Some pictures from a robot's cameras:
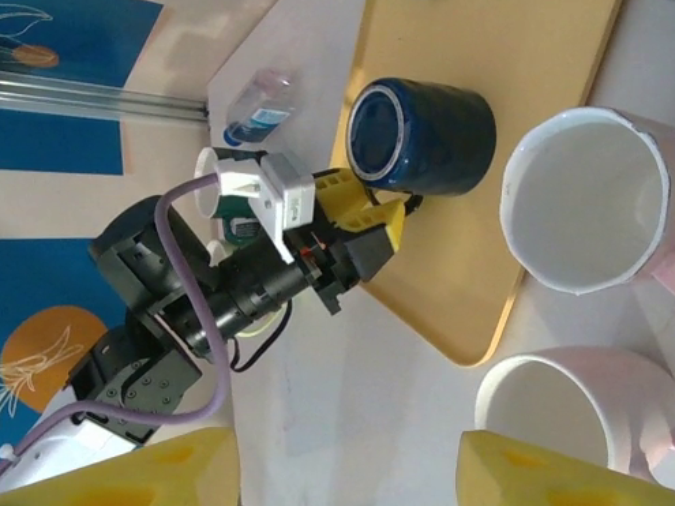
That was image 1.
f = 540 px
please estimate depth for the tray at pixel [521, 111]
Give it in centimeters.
approx. 39.2 cm

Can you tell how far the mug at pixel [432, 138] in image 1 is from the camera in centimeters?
approx. 38.0 cm

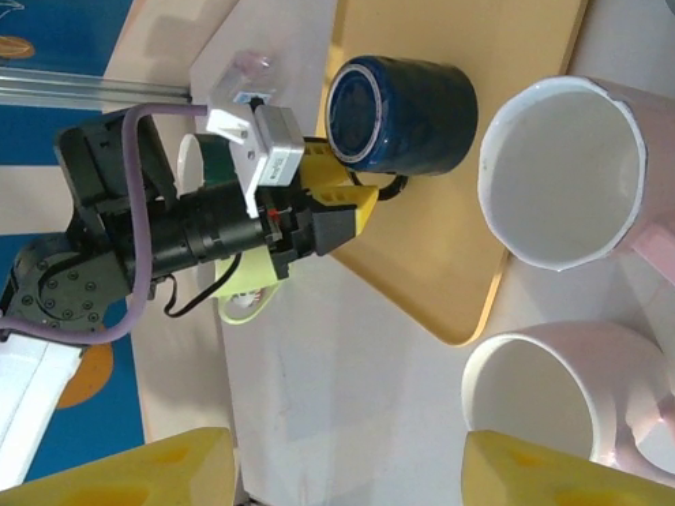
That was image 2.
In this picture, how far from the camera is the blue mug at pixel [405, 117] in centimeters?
approx. 36.9 cm

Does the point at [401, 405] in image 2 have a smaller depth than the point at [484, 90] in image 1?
no

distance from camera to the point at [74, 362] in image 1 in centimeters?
approx. 81.7 cm

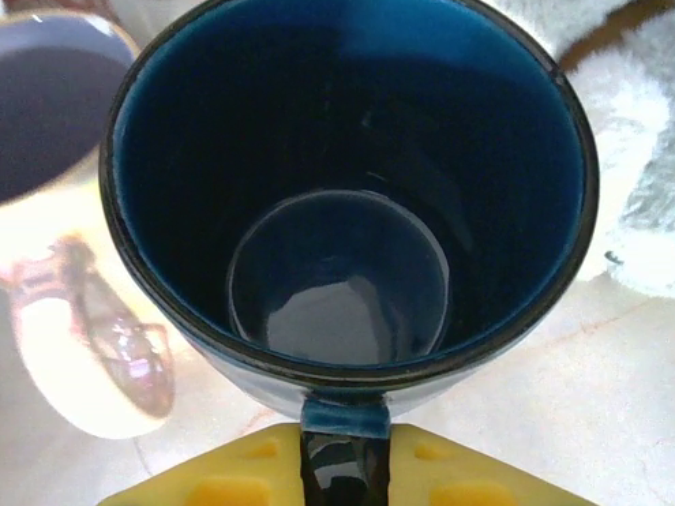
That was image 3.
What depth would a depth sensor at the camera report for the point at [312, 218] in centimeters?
approx. 15.4 cm

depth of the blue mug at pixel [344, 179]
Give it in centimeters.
approx. 15.2 cm

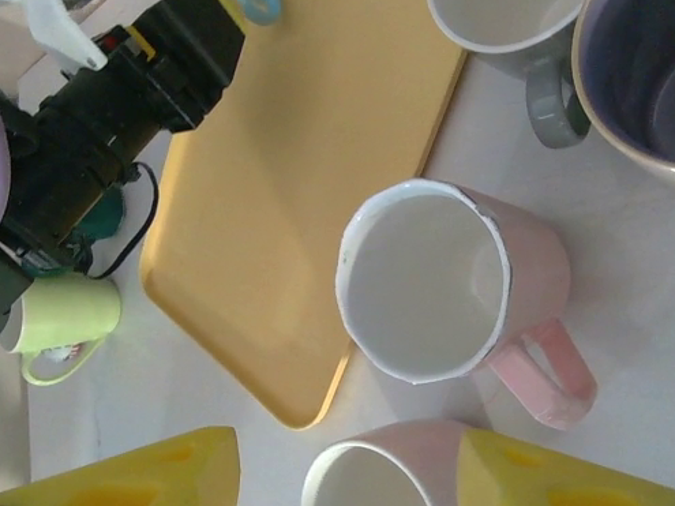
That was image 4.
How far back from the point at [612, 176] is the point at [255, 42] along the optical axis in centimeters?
approx. 17.8 cm

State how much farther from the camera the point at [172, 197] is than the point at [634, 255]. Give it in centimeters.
approx. 25.4 cm

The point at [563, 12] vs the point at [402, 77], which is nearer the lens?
the point at [563, 12]

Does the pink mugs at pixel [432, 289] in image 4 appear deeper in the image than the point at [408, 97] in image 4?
no

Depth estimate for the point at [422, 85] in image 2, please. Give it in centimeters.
approx. 37.5 cm

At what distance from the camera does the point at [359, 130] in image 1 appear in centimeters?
approx. 41.2 cm

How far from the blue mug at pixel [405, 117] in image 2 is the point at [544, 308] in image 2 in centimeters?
approx. 16.3 cm

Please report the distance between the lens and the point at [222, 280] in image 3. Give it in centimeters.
approx. 14.7 cm

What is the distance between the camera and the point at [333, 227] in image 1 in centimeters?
approx. 39.4 cm

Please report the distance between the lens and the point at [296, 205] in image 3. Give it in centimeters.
approx. 15.4 cm

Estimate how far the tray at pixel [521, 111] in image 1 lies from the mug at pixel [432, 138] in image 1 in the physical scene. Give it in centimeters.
approx. 7.2 cm

